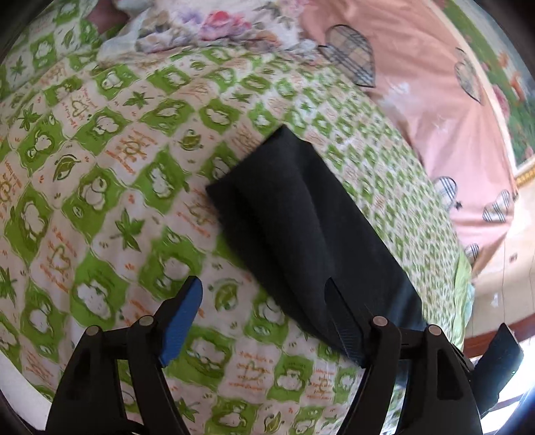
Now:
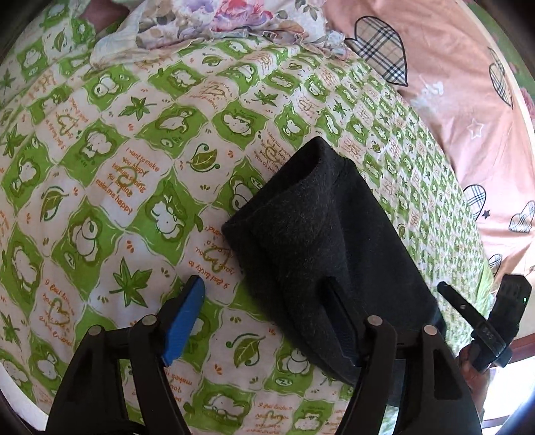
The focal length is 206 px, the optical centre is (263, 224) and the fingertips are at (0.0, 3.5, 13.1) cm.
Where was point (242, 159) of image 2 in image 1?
[220, 142]
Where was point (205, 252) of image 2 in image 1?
[190, 208]
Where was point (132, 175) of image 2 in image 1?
[136, 147]
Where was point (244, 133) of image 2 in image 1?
[222, 122]
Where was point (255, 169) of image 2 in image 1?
[231, 150]
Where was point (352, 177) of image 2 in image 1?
[311, 155]
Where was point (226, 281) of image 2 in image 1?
[209, 232]
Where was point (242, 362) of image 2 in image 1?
[222, 305]
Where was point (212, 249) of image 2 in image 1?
[196, 207]
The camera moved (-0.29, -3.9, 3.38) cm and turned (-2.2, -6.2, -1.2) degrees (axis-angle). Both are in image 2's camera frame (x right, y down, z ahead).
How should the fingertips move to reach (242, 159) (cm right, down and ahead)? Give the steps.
Match in image 1: (220, 142)
Lens distortion: too large to triangulate
Depth by eye ≈ 16.2 cm
Right of the camera ≈ -1.7 cm
Down from the camera ≈ -5.3 cm
From the fingertips = (right, down, depth) - fingertips = (-1.7, -5.3, 16.2) - (0.0, 3.5, 13.1) = (-1.7, -8.8, 3.1) cm
If I closed now, would that point be between the fingertips? no
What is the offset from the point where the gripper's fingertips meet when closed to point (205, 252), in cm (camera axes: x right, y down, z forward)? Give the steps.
Match in image 1: (190, 208)
Lens distortion: small
Without the rotation = (190, 208) rotated by (2.2, 6.2, 1.2) degrees = (214, 199)
Shift in y = 199 - 252 = -53 px
Pixels from centre = 199 - 224 = -25 px
Depth = (focal length * move down - pixels from centre * move ahead) / shift = (206 * (-3.9) - (-25) * 3.38) / (-53) = (-803.4 - (-84.5)) / (-53) = -718.9 / (-53) = 13.6 cm
Right of the camera = (x - centre x) * depth / focal length = (205 - 263) * 13.6 / 206 = -3.8 cm
Down from the camera = (y - centre y) * depth / focal length = (252 - 224) * 13.6 / 206 = 1.8 cm
From the fingertips = (right, down, depth) - fingertips = (-3.8, 1.8, 13.6) - (0.0, 3.5, 13.1) = (-3.8, -1.7, 0.5) cm
If I closed now, would that point be between the fingertips? maybe
